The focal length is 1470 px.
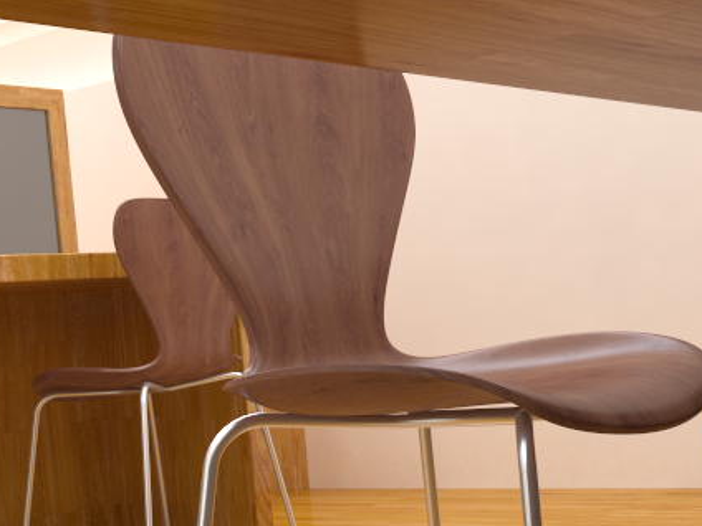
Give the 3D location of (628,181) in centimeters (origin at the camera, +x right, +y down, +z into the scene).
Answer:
(62, -18, 334)

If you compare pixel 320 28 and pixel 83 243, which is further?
pixel 83 243

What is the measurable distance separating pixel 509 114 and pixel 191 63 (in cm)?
236

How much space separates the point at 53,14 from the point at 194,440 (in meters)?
2.59

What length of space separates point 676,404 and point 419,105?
2.62 metres

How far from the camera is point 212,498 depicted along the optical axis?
1154 mm

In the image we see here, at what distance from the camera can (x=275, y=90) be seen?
132 cm

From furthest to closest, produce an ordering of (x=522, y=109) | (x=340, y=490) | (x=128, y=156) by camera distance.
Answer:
1. (x=128, y=156)
2. (x=340, y=490)
3. (x=522, y=109)

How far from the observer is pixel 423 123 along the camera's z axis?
145 inches

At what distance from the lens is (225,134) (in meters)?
1.25

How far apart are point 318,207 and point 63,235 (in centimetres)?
210

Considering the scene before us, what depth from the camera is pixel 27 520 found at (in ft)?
9.03

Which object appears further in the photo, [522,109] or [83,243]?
[83,243]

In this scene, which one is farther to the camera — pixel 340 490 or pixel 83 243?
pixel 83 243

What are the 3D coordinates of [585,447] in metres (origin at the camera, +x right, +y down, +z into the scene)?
(0.55, 0.43, 3.42)

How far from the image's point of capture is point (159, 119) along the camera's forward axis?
117cm

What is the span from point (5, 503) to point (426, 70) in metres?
2.47

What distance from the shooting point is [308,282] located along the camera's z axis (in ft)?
4.20

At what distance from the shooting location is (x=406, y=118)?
1441 millimetres

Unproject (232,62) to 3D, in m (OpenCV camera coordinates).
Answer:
(-0.10, -0.17, 1.28)

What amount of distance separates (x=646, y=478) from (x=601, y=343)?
2.10 meters

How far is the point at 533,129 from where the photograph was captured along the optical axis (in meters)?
3.49

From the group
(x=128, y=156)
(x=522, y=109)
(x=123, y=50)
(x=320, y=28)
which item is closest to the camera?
(x=320, y=28)
